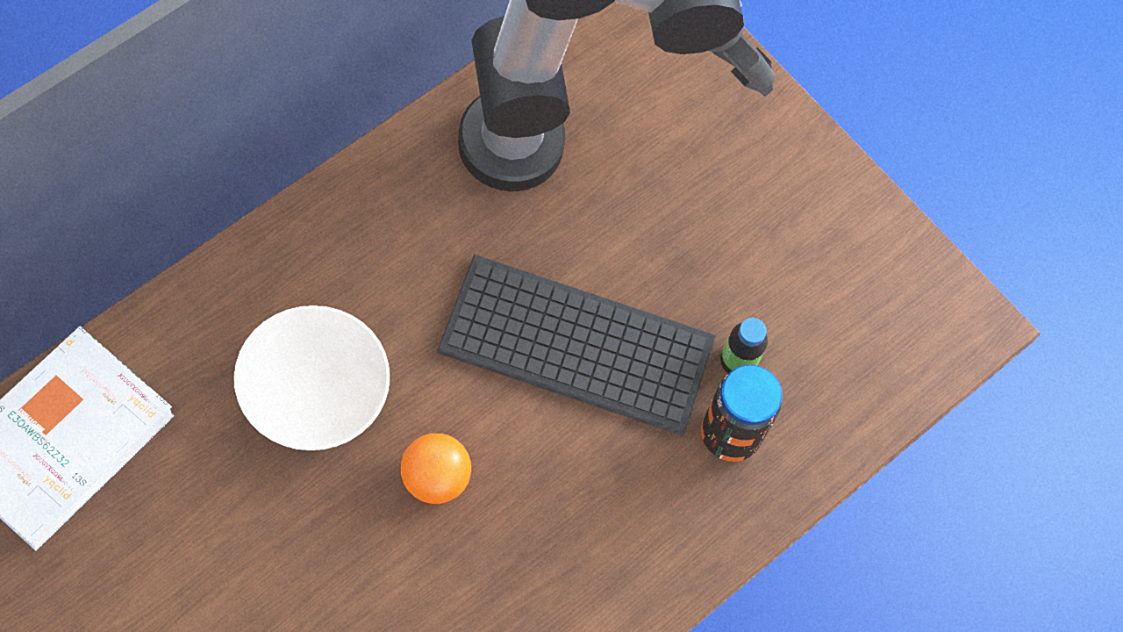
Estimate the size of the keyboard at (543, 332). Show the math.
Actual size: about 29.9 cm
Endpoints: (455, 303), (699, 385)
Size in the image = sqrt((699 - 455)^2 + (385 - 303)^2) = 257 px
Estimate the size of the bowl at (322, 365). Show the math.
Actual size: about 16.9 cm
Endpoints: (258, 430), (364, 324)
Size in the image = sqrt((364 - 258)^2 + (430 - 324)^2) = 150 px
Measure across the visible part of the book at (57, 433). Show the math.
Actual size: about 14.9 cm
Endpoints: (13, 388), (105, 482)
Size in the image = sqrt((105 - 13)^2 + (482 - 388)^2) = 132 px
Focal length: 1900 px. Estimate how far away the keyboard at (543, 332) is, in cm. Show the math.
Depth = focal length * actual size / size in the image = 1900 * 29.9 / 257 = 221.1 cm
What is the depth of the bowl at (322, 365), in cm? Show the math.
Depth = focal length * actual size / size in the image = 1900 * 16.9 / 150 = 214.1 cm
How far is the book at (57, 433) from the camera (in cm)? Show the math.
Depth = focal length * actual size / size in the image = 1900 * 14.9 / 132 = 214.5 cm
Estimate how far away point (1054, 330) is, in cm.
324.8
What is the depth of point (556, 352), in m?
2.197
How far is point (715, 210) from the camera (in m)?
2.307
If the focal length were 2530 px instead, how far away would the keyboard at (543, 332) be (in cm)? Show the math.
Depth = focal length * actual size / size in the image = 2530 * 29.9 / 257 = 294.3 cm
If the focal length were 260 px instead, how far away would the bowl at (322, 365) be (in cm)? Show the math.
Depth = focal length * actual size / size in the image = 260 * 16.9 / 150 = 29.3 cm
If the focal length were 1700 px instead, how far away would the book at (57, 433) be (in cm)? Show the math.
Depth = focal length * actual size / size in the image = 1700 * 14.9 / 132 = 191.9 cm
